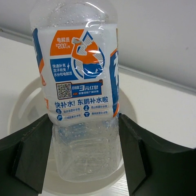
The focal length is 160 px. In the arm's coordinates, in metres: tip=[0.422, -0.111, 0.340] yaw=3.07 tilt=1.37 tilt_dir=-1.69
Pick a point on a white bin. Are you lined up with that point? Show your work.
White bin: pixel (22, 106)
Going straight down, the gripper lands at: (85, 118)
Gap right in the image ≈ -0.079 m
Gap up in the image ≈ 0.051 m
Image right, in the arm's axes = (cos(yaw), sin(yaw)) = (cos(3.07), sin(3.07)) = (-0.997, 0.072)
Image up, in the arm's axes = (-sin(yaw), cos(yaw)) = (-0.072, -0.997)
Move = gap right · image right + gap up · image up = -0.079 · (-0.997, 0.072) + 0.051 · (-0.072, -0.997) = (0.075, -0.057) m
Target = tip + move = (0.422, -0.111) + (0.075, -0.057) = (0.497, -0.168) m
Length of the move = √(0.075² + (-0.057)²) = 0.094 m
Lined up (within 0.02 m)? 0.094 ≥ 0.02, so no
